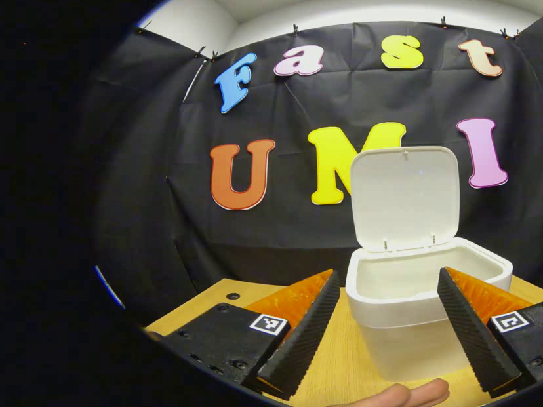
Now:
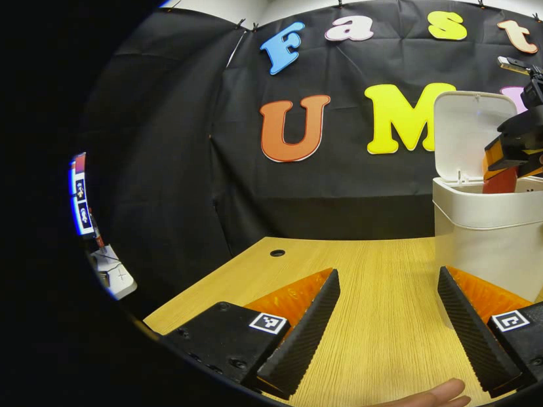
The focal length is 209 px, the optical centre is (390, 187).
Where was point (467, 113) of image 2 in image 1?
[394, 173]
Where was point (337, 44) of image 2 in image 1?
[285, 80]
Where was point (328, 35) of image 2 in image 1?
[277, 69]
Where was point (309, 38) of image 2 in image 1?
[260, 73]
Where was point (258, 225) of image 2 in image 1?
[215, 268]
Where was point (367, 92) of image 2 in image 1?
[310, 137]
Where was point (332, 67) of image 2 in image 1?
[279, 106]
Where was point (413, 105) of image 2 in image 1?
[358, 150]
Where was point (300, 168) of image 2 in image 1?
[248, 217]
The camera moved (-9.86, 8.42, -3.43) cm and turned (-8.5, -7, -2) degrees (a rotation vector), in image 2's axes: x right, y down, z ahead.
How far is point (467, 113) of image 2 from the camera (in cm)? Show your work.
In image 1: (394, 173)
Lens distortion: too large to triangulate
Depth ≈ 35.8 cm
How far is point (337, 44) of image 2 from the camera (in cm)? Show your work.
In image 1: (285, 80)
Lens distortion: too large to triangulate
Depth ≈ 65.7 cm
